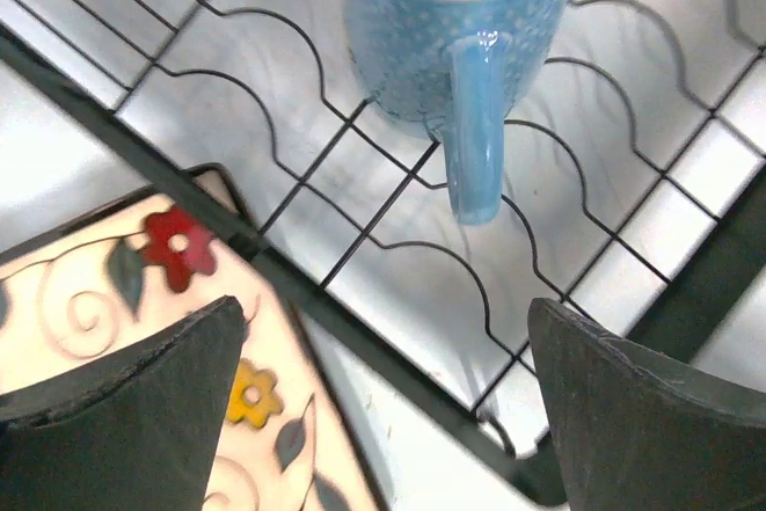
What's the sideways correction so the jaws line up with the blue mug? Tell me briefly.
About 1.9 cm right, I think.

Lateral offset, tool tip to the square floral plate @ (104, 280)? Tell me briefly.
Probably 13.6 cm left.

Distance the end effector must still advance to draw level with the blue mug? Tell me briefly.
Estimated 4.8 cm.

